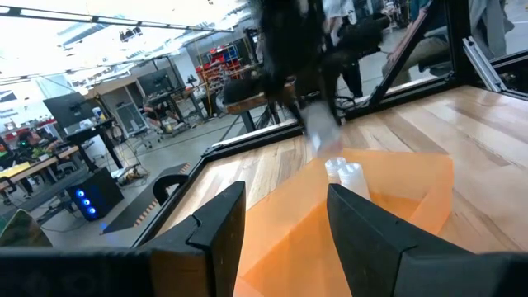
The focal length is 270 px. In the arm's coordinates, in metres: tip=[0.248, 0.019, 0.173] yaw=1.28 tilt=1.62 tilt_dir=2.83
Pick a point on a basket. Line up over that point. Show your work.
Basket: at (310, 241)
Spot straight below the gripper: below the picture
Offset right in the picture ≈ -0.014 m
Offset up in the picture ≈ 0.217 m
Picture right, in the arm's axes = (cos(yaw), sin(yaw)) = (cos(1.28), sin(1.28)) = (0.287, 0.958)
Picture up, in the arm's axes = (-sin(yaw), cos(yaw)) = (-0.958, 0.287)
Move = offset right × picture right + offset up × picture up = -0.014 × (0.287, 0.958) + 0.217 × (-0.958, 0.287) = (-0.212, 0.049) m
Target = tip + move = (0.248, 0.019) + (-0.212, 0.049) = (0.036, 0.068) m
Distance to move = √((-0.212)² + 0.049²) = 0.218 m
Lined up already (within 0.02 m)? 0.218 ≥ 0.02, so no
